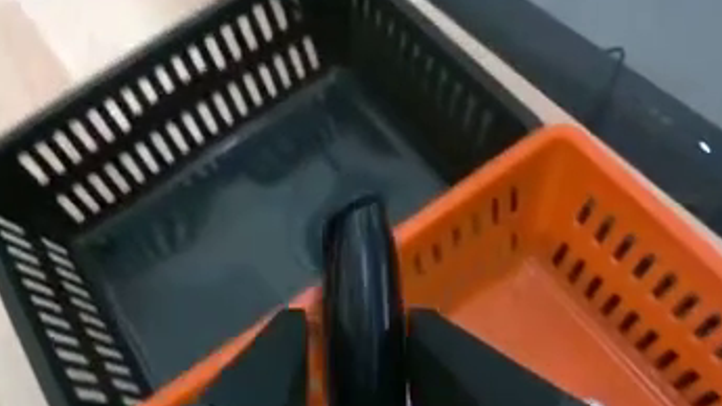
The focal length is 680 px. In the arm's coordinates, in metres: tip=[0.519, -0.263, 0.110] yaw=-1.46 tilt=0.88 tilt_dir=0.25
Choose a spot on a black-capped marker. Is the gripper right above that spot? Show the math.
Black-capped marker: at (356, 327)
Spot straight below the gripper: (356, 329)
Error right in the image ≈ 0.001 m
Error up in the image ≈ -0.003 m
Image right, in the arm's axes = (cos(yaw), sin(yaw)) = (cos(-1.46), sin(-1.46)) = (0.111, -0.994)
Image up, in the arm's axes = (-sin(yaw), cos(yaw)) = (0.994, 0.111)
Move = error right · image right + error up · image up = 0.001 · (0.111, -0.994) + (-0.003) · (0.994, 0.111) = (-0.003, -0.001) m
Target = tip + move = (0.519, -0.263) + (-0.003, -0.001) = (0.516, -0.264) m
Length of the move = √((-0.003)² + (-0.001)²) = 0.003 m
Lined up (within 0.02 m)? 0.003 < 0.02, so yes
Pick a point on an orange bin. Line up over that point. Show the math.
Orange bin: at (624, 317)
Spot straight below the gripper: (356, 329)
Error right in the image ≈ 0.073 m
Error up in the image ≈ 0.034 m
Image right, in the arm's axes = (cos(yaw), sin(yaw)) = (cos(-1.46), sin(-1.46)) = (0.111, -0.994)
Image up, in the arm's axes = (-sin(yaw), cos(yaw)) = (0.994, 0.111)
Move = error right · image right + error up · image up = 0.073 · (0.111, -0.994) + 0.034 · (0.994, 0.111) = (0.042, -0.069) m
Target = tip + move = (0.519, -0.263) + (0.042, -0.069) = (0.561, -0.332) m
Length of the move = √(0.042² + (-0.069)²) = 0.081 m
Already lined up (within 0.02 m)? 0.081 ≥ 0.02, so no
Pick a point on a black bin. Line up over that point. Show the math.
Black bin: at (162, 193)
Spot straight below the gripper: (356, 329)
Error right in the image ≈ -0.080 m
Error up in the image ≈ 0.100 m
Image right, in the arm's axes = (cos(yaw), sin(yaw)) = (cos(-1.46), sin(-1.46)) = (0.111, -0.994)
Image up, in the arm's axes = (-sin(yaw), cos(yaw)) = (0.994, 0.111)
Move = error right · image right + error up · image up = -0.080 · (0.111, -0.994) + 0.100 · (0.994, 0.111) = (0.091, 0.091) m
Target = tip + move = (0.519, -0.263) + (0.091, 0.091) = (0.610, -0.172) m
Length of the move = √(0.091² + 0.091²) = 0.129 m
Already lined up (within 0.02 m)? 0.129 ≥ 0.02, so no
